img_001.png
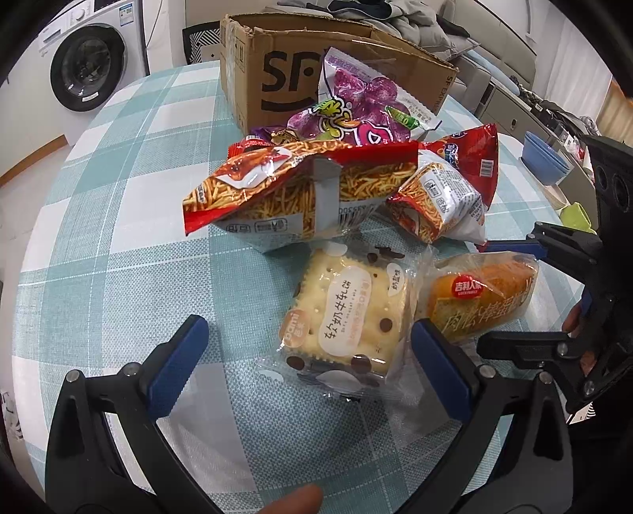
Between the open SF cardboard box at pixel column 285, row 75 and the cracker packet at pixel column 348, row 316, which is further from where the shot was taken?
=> open SF cardboard box
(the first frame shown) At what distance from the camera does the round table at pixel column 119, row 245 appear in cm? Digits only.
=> 16.3
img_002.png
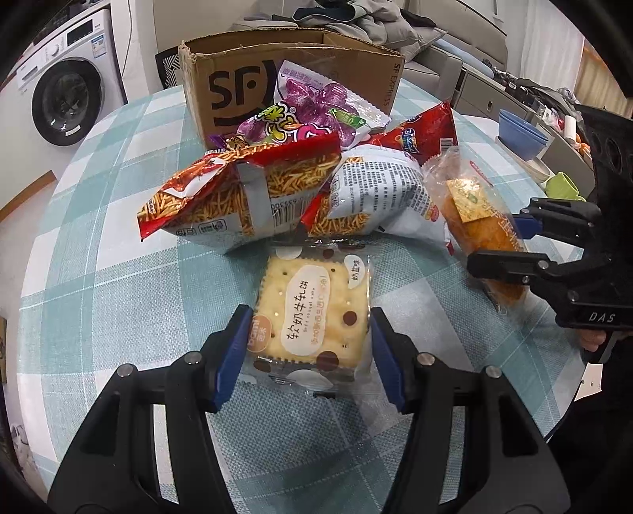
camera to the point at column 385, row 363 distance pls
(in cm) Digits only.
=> 8.3
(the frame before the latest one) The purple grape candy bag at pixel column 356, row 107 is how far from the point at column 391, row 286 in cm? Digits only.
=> 13.6
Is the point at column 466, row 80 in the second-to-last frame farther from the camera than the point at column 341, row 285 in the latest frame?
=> Yes.
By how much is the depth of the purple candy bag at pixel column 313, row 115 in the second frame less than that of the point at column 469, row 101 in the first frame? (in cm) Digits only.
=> 127.8
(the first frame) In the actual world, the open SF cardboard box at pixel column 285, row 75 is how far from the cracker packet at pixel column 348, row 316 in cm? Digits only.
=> 19.4
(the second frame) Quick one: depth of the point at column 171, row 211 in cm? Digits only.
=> 9.6
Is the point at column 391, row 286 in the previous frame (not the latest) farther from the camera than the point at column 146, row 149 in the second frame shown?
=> No.
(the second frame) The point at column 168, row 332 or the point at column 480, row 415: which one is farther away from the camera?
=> point at column 168, row 332
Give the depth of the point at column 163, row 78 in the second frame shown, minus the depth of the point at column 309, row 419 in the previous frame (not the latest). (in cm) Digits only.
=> 130.6
